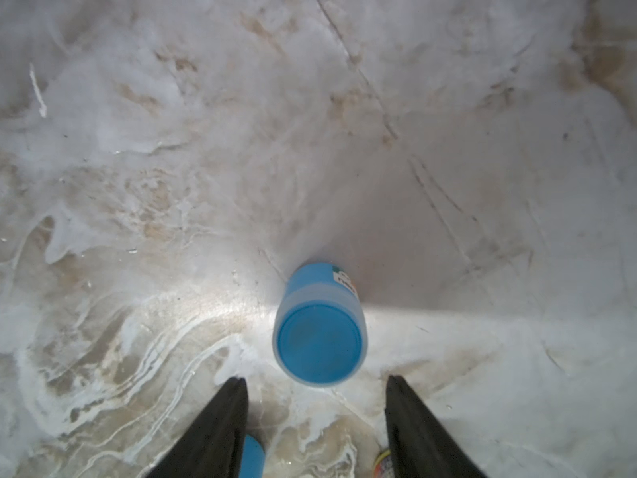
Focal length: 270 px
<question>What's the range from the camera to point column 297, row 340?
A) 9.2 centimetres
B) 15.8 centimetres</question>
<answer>A) 9.2 centimetres</answer>
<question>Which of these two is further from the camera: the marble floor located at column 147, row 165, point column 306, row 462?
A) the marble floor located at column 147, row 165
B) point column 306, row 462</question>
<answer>B) point column 306, row 462</answer>
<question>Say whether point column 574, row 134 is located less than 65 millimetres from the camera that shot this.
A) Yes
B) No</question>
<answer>B) No</answer>
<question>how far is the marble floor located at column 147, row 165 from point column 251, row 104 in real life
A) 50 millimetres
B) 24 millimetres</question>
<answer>A) 50 millimetres</answer>
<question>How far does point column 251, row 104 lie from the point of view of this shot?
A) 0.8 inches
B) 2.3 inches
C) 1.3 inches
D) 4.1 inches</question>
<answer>D) 4.1 inches</answer>
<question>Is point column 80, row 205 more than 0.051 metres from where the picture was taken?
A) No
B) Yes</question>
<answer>B) Yes</answer>
